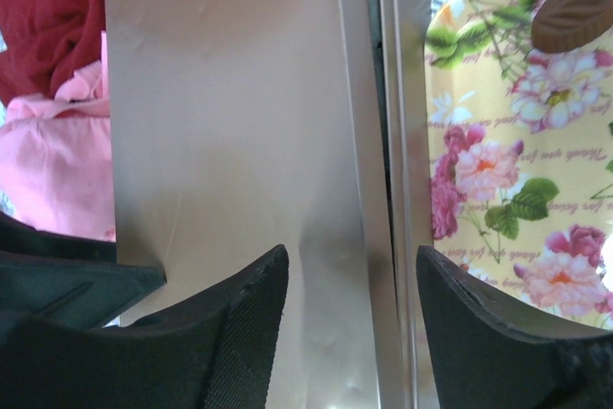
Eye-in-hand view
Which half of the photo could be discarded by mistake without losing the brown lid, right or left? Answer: left
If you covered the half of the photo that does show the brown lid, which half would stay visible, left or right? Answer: left
